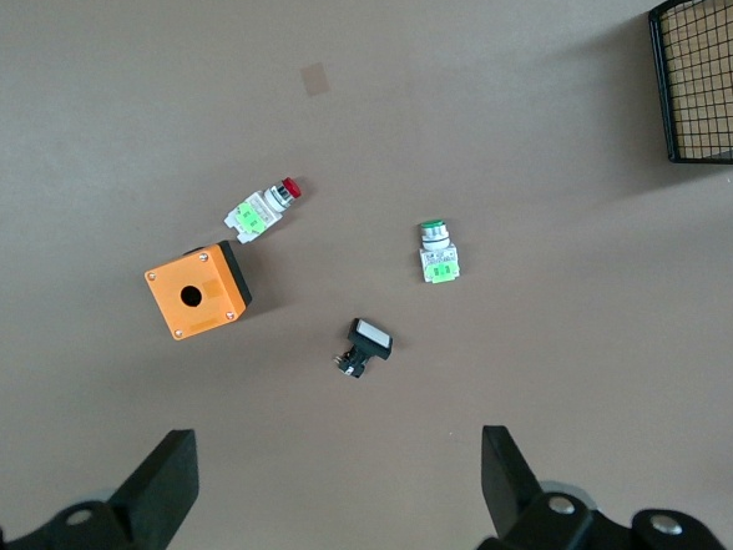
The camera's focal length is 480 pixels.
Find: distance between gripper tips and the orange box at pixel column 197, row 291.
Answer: 14.1 in
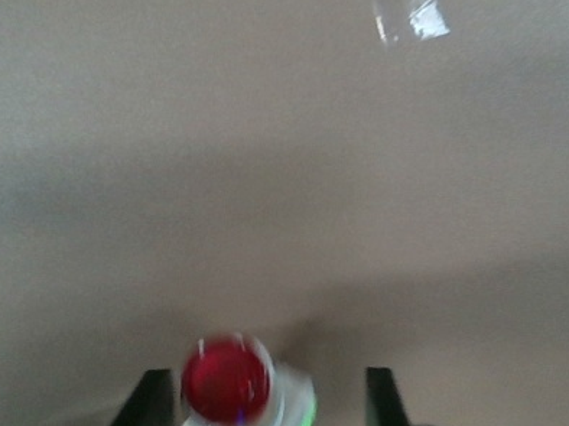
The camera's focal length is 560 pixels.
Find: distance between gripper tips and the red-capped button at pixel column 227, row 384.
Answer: 0.5 in
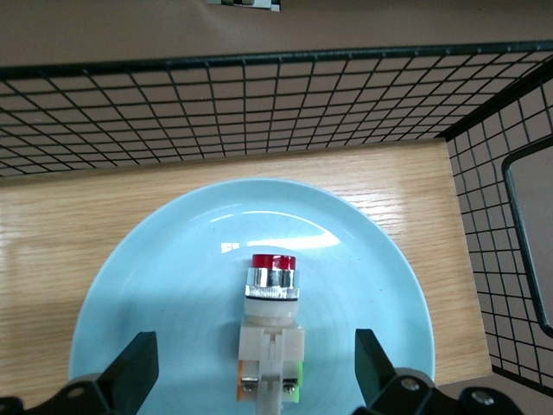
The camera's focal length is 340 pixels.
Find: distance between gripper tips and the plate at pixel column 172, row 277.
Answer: 2.4 in
